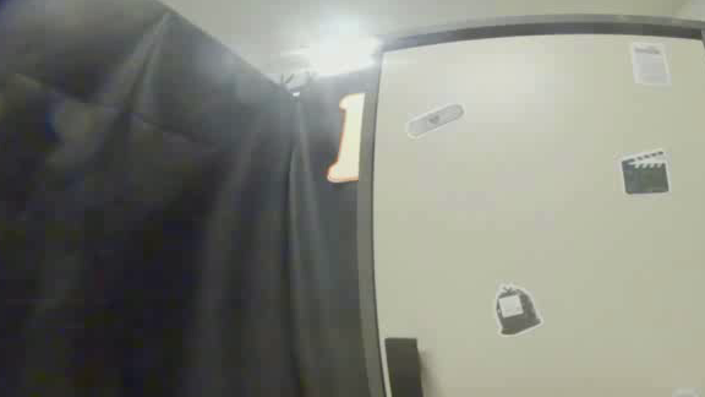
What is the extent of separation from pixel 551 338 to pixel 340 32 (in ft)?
8.457

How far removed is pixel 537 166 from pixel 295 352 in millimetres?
927

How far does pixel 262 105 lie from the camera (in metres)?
1.140

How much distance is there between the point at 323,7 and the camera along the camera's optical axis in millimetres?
2210

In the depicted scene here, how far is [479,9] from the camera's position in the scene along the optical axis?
80.51 inches

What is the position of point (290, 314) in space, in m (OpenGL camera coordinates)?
(-0.187, -0.342, -1.059)

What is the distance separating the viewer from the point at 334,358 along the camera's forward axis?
3.227ft

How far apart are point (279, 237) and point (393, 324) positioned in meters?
0.816

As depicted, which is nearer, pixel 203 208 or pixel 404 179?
pixel 404 179

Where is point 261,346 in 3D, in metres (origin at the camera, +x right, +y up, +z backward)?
(-0.256, -0.391, -0.931)

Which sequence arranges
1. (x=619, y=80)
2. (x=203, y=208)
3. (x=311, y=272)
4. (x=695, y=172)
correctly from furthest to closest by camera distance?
(x=311, y=272) > (x=203, y=208) > (x=619, y=80) > (x=695, y=172)

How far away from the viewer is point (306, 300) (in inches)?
41.86

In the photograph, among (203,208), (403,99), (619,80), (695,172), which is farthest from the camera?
(203,208)

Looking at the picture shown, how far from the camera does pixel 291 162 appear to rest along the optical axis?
1219 millimetres

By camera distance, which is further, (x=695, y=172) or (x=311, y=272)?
(x=311, y=272)

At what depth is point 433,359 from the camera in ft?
1.005

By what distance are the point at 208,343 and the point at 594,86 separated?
87.1 cm

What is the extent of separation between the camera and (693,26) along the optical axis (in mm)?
273

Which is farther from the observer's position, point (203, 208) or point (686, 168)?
point (203, 208)

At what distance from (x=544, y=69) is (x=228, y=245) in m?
0.817

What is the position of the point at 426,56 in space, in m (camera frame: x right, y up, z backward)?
(0.062, 0.167, -0.390)

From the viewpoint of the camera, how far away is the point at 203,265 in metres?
0.862

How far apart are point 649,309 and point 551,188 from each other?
14.3 centimetres
